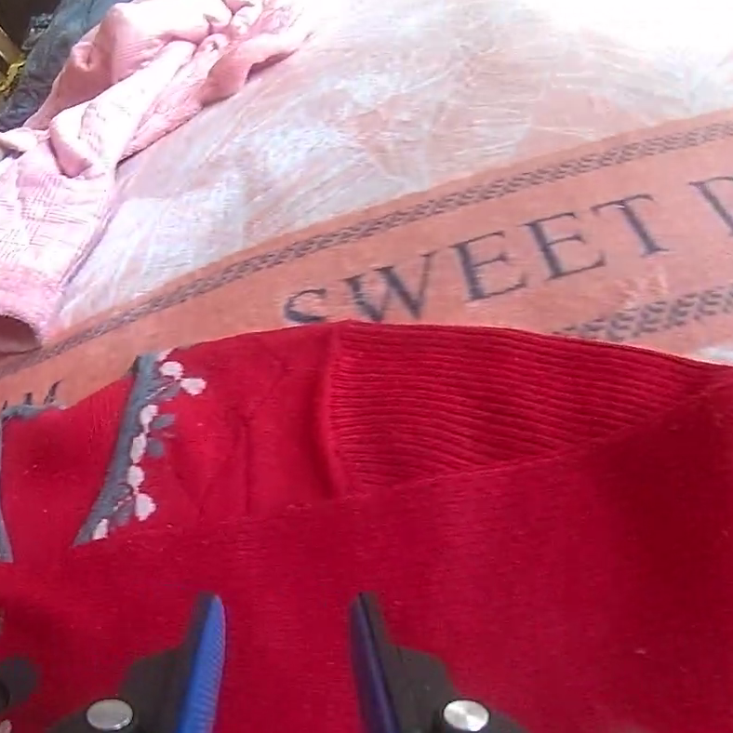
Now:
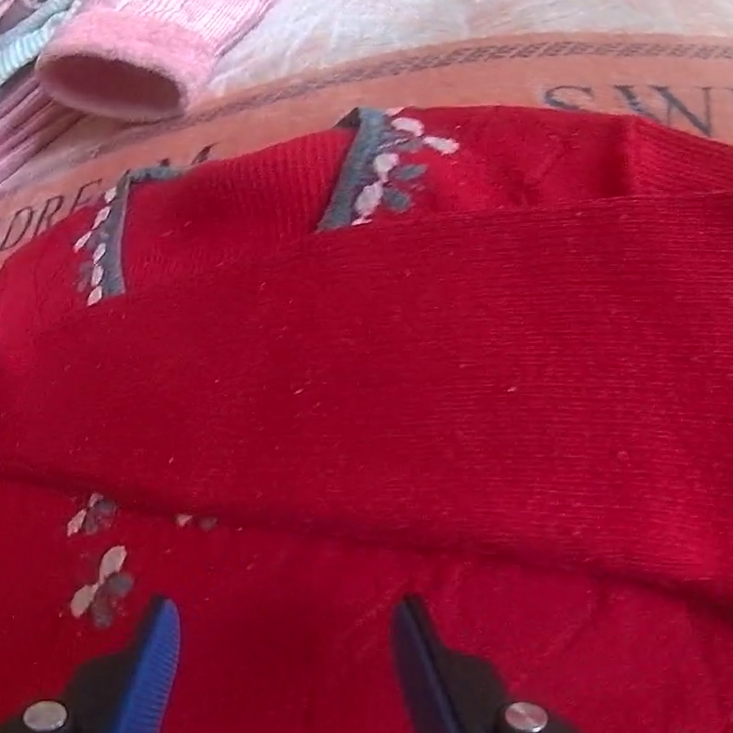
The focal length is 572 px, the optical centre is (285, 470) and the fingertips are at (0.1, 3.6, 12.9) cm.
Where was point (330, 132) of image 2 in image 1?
[120, 382]
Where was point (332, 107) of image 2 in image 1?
[134, 344]
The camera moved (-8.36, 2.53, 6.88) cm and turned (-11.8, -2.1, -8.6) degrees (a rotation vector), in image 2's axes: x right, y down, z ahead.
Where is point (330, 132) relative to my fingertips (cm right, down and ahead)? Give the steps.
Match in image 1: (120, 382)
Lens distortion: too large to triangulate
Estimated depth ≈ 20.8 cm
Right of the camera ≈ 1.9 cm
Down from the camera ≈ -14.1 cm
From the fingertips = (right, down, depth) - fingertips = (1.9, -14.1, 20.8) - (0.1, 3.6, 12.9) = (1.8, -17.7, 7.9) cm
Would closing now pinch that exact spot? no
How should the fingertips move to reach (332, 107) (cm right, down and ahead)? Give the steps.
Match in image 1: (134, 344)
Lens distortion: too large to triangulate
Estimated depth ≈ 24.0 cm
Right of the camera ≈ 2.3 cm
Down from the camera ≈ -17.9 cm
From the fingertips = (right, down, depth) - fingertips = (2.3, -17.9, 24.0) - (0.1, 3.6, 12.9) = (2.2, -21.5, 11.1) cm
Would closing now pinch that exact spot? no
